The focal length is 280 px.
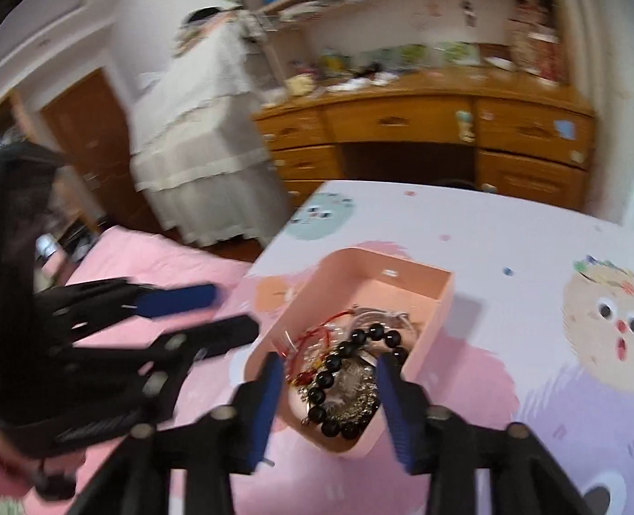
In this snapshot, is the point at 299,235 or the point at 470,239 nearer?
the point at 470,239

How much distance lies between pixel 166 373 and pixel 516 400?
0.242 metres

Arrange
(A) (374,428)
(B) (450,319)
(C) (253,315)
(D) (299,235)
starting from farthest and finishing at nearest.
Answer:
(D) (299,235) → (C) (253,315) → (B) (450,319) → (A) (374,428)

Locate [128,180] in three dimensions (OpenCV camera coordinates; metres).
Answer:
(-2.162, -0.943, 2.612)

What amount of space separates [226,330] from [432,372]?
0.590 ft

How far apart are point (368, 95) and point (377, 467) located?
85.7cm

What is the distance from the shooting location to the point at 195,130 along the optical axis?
1.177m

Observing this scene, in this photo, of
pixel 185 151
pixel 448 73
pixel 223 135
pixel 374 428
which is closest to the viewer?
pixel 374 428

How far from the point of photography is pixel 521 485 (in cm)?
3.3

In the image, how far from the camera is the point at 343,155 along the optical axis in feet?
3.211

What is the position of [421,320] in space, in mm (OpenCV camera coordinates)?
(99, 59, 248)

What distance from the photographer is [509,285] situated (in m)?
0.239

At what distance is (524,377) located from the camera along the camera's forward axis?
0.563 ft

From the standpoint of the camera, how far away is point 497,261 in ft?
0.865

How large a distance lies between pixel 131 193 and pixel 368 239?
3.300 metres

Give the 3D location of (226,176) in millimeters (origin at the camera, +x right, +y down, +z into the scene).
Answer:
(-442, -402, 1280)

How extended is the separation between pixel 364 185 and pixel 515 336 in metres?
0.339

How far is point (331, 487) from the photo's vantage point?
16.8cm

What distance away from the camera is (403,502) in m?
0.141

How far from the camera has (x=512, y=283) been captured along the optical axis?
9.36 inches

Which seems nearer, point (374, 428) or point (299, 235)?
point (374, 428)

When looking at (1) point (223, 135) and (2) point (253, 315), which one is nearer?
(2) point (253, 315)

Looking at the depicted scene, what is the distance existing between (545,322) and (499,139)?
2.000ft
